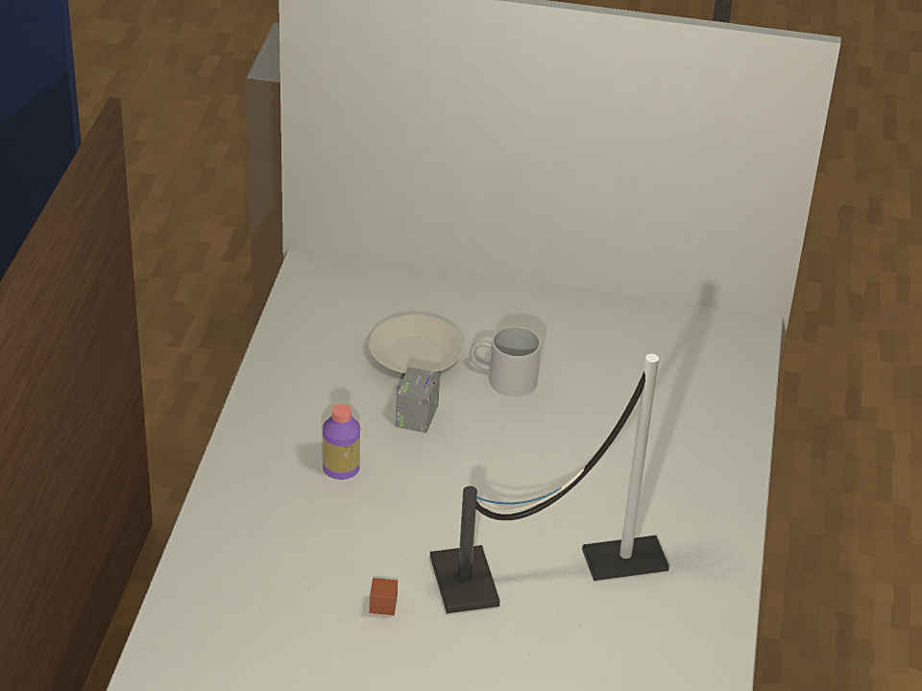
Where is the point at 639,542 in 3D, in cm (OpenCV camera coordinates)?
(27.1, 30.0, 303.5)

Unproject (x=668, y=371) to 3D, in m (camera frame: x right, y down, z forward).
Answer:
(0.351, 0.045, 3.376)

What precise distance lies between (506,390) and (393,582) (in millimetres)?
502

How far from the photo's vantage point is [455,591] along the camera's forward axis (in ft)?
9.644

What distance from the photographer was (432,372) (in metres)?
3.237

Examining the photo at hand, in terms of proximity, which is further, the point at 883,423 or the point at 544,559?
the point at 883,423

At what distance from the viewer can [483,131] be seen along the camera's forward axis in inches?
132.84

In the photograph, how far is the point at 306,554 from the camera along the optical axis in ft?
9.864

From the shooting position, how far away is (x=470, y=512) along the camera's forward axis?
287.1 cm

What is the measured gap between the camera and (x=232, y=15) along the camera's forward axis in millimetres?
5754

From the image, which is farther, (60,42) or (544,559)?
(60,42)

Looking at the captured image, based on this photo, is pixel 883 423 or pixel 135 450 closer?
pixel 135 450

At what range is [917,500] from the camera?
429.7cm

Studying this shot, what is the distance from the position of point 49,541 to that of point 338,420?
0.676 meters

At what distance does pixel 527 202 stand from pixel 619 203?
160mm

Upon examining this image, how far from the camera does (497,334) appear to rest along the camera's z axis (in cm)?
330.3

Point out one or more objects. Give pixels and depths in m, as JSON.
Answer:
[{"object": "block", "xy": [383, 596], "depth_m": 2.895}, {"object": "box", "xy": [417, 399], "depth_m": 3.189}]

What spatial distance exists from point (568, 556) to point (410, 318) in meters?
0.594
